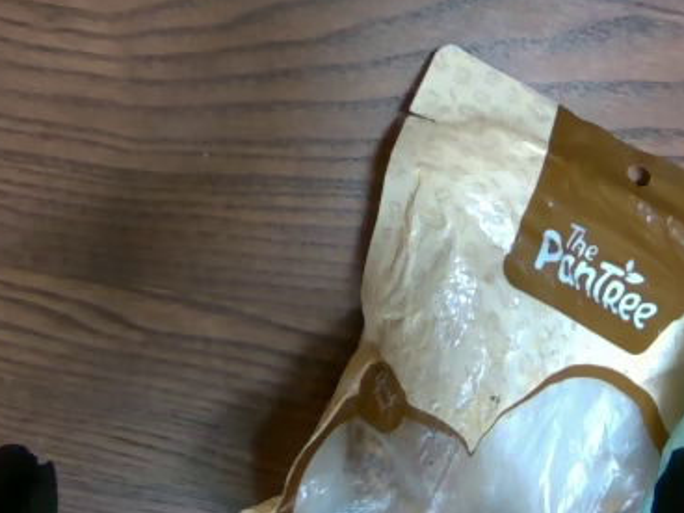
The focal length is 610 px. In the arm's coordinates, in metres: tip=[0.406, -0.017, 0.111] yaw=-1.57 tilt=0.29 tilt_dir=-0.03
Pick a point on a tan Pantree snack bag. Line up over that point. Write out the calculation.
Tan Pantree snack bag: pixel (567, 261)
Going straight down, the gripper lands at: (327, 310)
Gap right in the image ≈ 0.072 m
Gap up in the image ≈ 0.022 m
Image right, in the arm's axes = (cos(yaw), sin(yaw)) = (cos(-1.57), sin(-1.57)) = (0.001, -1.000)
Image up, in the arm's axes = (-sin(yaw), cos(yaw)) = (1.000, 0.001)
Move = gap right × image right + gap up × image up = 0.072 × (0.001, -1.000) + 0.022 × (1.000, 0.001) = (0.022, -0.072) m
New position = tip + move = (0.406, -0.017) + (0.022, -0.072) = (0.428, -0.089) m
Distance to move = √(0.022² + (-0.072)²) = 0.075 m
Lined up to begin with (within 0.02 m)? 0.075 ≥ 0.02, so no
